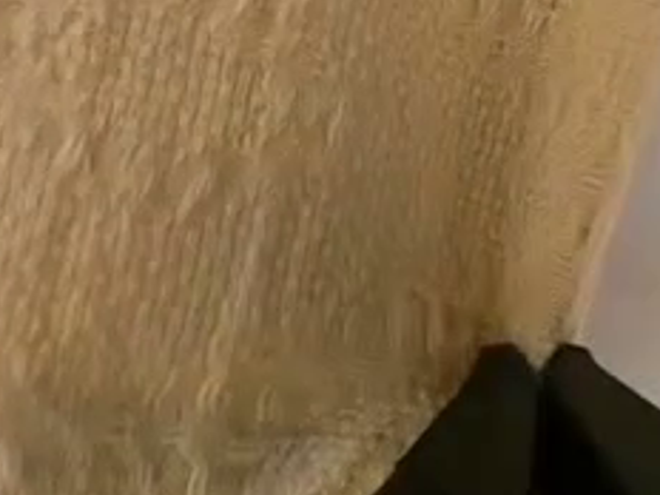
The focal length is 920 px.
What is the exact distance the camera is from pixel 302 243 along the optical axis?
0.415 feet

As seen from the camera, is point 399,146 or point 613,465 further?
point 399,146

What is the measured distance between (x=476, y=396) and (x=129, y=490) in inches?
2.35

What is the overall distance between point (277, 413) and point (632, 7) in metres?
0.074

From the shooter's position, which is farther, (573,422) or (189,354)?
(189,354)

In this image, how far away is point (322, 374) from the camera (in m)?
0.127

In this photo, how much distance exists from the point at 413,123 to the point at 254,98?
0.021 m

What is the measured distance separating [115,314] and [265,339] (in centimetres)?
2.0

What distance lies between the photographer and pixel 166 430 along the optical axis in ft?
0.419

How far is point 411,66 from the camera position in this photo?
4.83 inches

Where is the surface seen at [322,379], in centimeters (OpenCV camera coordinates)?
(-0.1, 1.8, 12.7)

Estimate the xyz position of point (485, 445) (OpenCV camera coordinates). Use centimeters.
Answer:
(1.3, 1.7, 7.8)

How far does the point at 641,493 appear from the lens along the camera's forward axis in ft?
0.221

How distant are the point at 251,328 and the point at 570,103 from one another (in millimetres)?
53

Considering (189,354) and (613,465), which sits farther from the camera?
(189,354)

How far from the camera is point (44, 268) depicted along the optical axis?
12.4cm

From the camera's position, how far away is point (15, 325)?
0.409 feet

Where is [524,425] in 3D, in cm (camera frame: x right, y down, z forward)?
(1.8, 1.6, 8.2)

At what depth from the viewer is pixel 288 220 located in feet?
0.414

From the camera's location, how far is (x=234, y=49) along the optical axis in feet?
0.401

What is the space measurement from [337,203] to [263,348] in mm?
22
